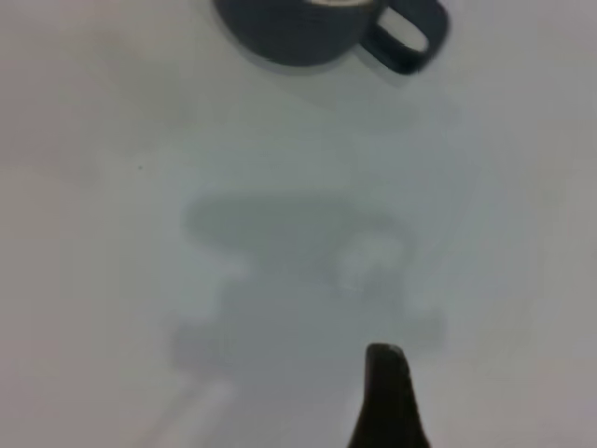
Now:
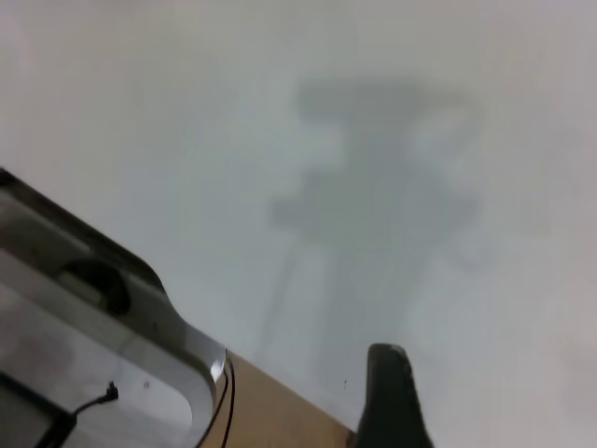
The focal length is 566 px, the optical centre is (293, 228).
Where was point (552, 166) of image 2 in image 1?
[363, 194]
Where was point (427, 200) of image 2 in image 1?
[195, 222]
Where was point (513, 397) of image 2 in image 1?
out of view
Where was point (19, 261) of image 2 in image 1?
out of view
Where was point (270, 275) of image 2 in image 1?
out of view
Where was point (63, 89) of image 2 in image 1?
out of view
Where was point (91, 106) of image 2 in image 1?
out of view
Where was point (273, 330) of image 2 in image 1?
out of view
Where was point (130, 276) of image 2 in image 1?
out of view
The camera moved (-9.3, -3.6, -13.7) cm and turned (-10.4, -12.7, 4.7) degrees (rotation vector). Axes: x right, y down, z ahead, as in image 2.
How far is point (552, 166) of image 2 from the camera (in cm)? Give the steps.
Same point in image 1: (363, 194)
Lens distortion: small
Without the rotation = (363, 194) rotated by (10.4, 12.7, -4.7) degrees = (493, 72)
Parallax in y = 72 - 166 = -94 px
Pixels from centre = 72 - 228 = -156 px
Depth = (focal length * move down - pixels from centre * move ahead) / parallax = (566 * (-3.6) - (-156) * (-13.7)) / (-94) = (-2037.6 - 2137.2) / (-94) = -4174.8 / (-94) = 44.4 cm
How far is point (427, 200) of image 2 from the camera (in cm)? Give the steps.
Same point in image 1: (195, 222)
Lens distortion: small
Without the rotation = (195, 222) rotated by (10.4, 12.7, -4.7) degrees = (317, 121)
Parallax in x = 317 - 427 = -110 px
Pixels from centre = 317 - 293 = 24 px
Depth = (focal length * move right - pixels from centre * move ahead) / parallax = (566 * (-9.3) - 24 * (-13.7)) / (-110) = (-5263.8 - (-328.8)) / (-110) = -4935 / (-110) = 44.9 cm
